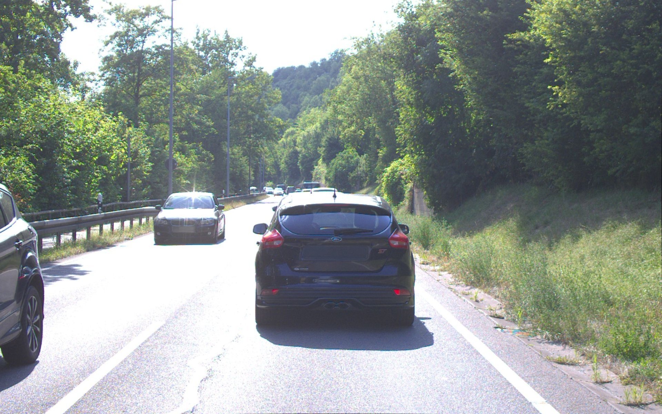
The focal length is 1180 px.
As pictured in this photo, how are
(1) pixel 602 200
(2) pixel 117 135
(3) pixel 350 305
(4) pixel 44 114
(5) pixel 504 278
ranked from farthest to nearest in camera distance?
(2) pixel 117 135 > (4) pixel 44 114 > (1) pixel 602 200 > (5) pixel 504 278 > (3) pixel 350 305

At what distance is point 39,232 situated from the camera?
1074 cm

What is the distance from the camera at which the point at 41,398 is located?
8617 mm

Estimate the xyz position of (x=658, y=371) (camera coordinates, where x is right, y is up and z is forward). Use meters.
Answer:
(2.62, -1.33, 9.40)

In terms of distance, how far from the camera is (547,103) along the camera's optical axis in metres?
26.5

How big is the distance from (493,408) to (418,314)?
464 centimetres

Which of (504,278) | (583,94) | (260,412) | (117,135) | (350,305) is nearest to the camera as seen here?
(260,412)

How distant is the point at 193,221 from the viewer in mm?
34450

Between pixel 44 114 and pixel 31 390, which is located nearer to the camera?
pixel 31 390

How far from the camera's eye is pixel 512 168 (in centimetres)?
3961

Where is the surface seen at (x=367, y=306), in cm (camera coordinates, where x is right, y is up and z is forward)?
(40, -108, 1242)

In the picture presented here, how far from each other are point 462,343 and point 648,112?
12621 mm

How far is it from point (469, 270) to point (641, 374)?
9753mm

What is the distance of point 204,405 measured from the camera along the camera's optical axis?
8.29 m

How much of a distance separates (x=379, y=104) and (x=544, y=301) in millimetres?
64820

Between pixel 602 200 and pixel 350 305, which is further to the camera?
pixel 602 200

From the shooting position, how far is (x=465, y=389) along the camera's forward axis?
29.4ft

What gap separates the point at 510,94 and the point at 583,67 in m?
6.20

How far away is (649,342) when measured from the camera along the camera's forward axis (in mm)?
10236

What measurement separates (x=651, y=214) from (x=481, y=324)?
26.9ft

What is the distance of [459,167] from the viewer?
39369 millimetres

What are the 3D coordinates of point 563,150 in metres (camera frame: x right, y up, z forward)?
(5.58, 1.24, 28.04)
